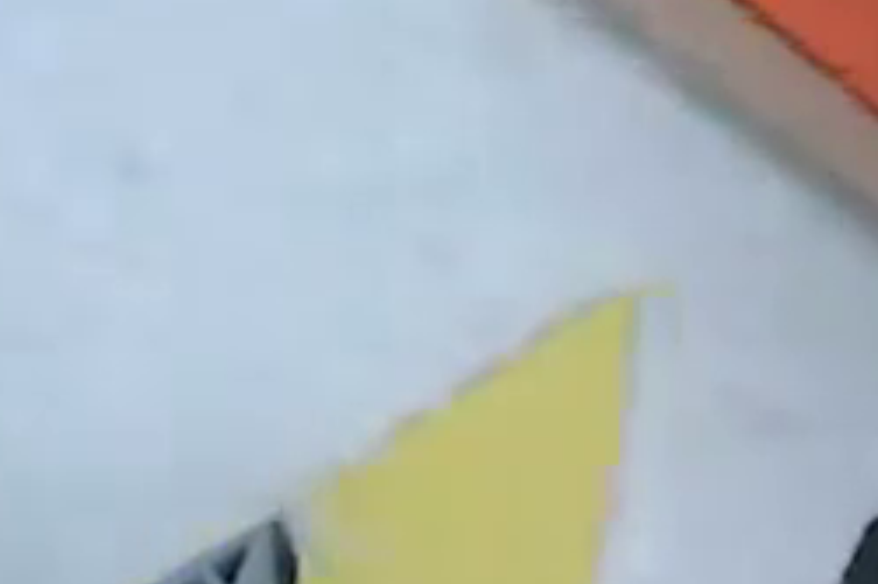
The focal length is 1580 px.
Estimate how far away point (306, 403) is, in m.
0.25
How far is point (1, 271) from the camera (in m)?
0.25
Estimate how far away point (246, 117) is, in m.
0.23
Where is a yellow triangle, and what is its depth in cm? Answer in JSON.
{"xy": [466, 561], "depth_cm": 25.4}
